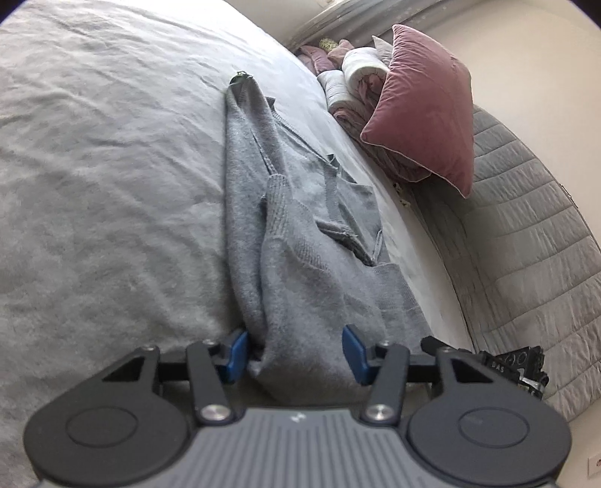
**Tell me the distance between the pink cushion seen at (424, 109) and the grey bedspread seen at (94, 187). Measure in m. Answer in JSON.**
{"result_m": 0.868}

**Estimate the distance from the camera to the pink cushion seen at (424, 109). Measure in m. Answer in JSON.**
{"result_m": 0.689}

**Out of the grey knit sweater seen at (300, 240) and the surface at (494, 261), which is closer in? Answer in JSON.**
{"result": "grey knit sweater seen at (300, 240)"}

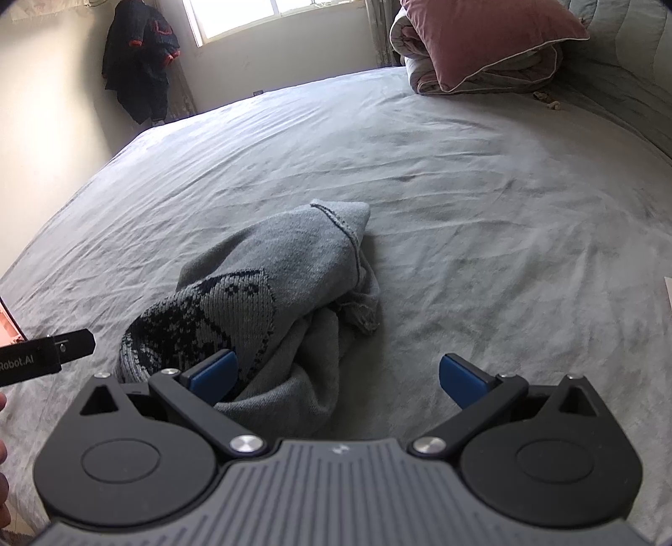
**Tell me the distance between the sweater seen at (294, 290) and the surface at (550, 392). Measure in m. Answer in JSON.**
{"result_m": 0.156}

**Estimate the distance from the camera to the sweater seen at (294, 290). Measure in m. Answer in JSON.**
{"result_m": 0.197}

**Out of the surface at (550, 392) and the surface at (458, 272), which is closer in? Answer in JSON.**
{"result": "surface at (550, 392)"}

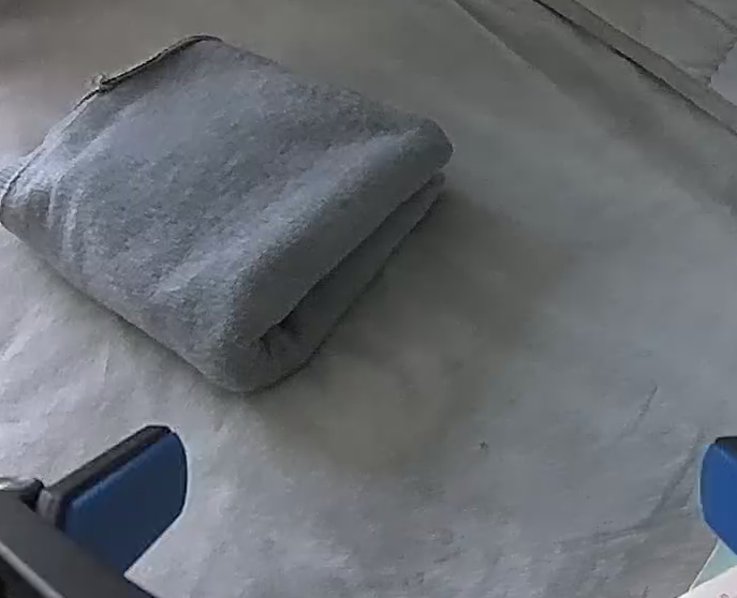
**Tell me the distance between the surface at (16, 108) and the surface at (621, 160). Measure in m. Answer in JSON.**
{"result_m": 0.402}

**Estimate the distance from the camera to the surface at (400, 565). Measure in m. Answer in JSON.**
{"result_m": 0.256}

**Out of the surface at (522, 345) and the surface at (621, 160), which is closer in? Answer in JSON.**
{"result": "surface at (522, 345)"}

